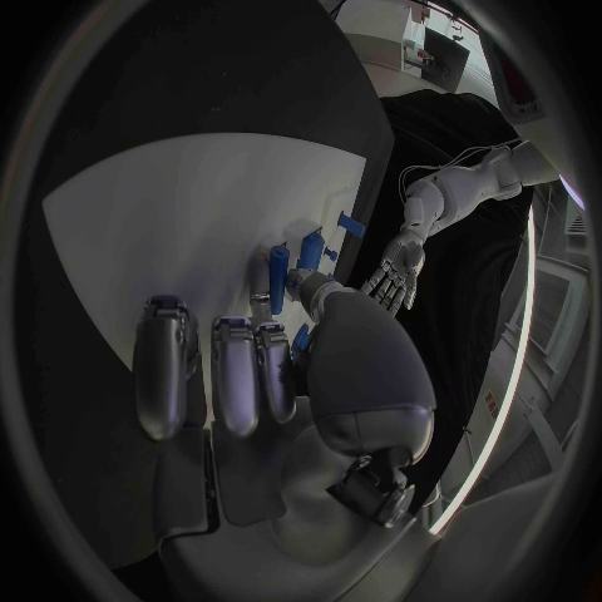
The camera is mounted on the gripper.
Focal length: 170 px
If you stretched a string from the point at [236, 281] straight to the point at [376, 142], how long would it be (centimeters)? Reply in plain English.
The distance from the point at [236, 281] to the point at [376, 142] is 38.1 cm.
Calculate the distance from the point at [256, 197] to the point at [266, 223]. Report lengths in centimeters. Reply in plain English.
The point at [256, 197] and the point at [266, 223] are 2.2 cm apart.
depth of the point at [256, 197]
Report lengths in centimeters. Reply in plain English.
The point at [256, 197] is at a depth of 10.4 cm.
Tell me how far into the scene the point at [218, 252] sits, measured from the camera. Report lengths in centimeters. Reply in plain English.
The depth of the point at [218, 252] is 9.7 cm.
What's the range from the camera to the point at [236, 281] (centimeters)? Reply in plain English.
As far as I can tell, the point at [236, 281] is 12.3 cm from the camera.
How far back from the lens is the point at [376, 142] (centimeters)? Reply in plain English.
The point at [376, 142] appears at a camera distance of 28.4 cm.
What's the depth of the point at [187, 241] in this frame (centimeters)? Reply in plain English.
In camera coordinates, the point at [187, 241] has a depth of 7.6 cm.
